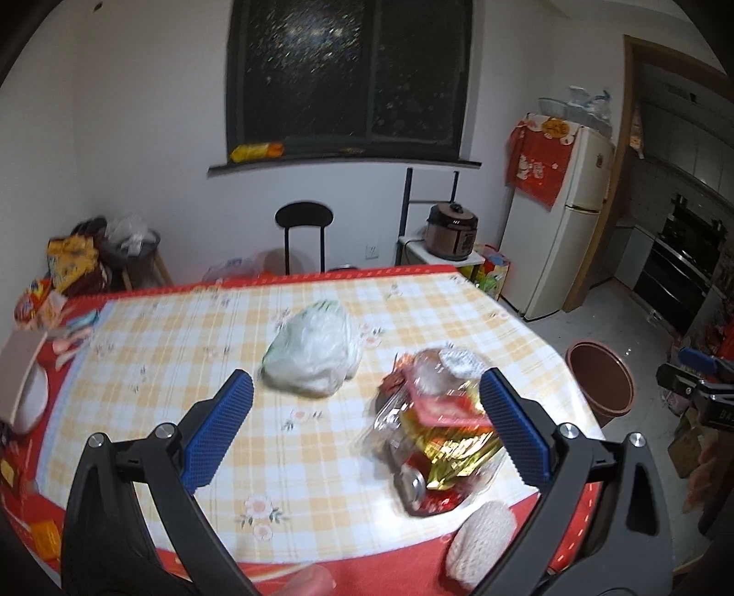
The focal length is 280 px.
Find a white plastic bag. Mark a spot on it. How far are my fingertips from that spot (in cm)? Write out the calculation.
Where the fingertips would meet: at (366, 367), depth: about 13.1 cm
White plastic bag: at (314, 352), depth: about 42.8 cm
Forward = object depth - fingertip depth = 42.8 - 13.1 = 29.7 cm
Right of the fingertips: about -8.1 cm
Down from the fingertips: about 5.6 cm
Total distance = sqrt(forward^2 + right^2 + down^2) = sqrt(29.7^2 + (-8.1)^2 + 5.6^2) = 31.3 cm
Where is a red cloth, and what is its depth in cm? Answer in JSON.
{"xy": [541, 143], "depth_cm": 133.2}
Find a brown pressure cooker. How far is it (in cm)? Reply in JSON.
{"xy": [452, 224], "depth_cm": 136.7}
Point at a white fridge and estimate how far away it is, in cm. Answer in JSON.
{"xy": [544, 245], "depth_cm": 152.6}
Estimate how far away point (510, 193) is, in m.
1.85
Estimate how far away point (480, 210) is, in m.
1.85
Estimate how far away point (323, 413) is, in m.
0.42
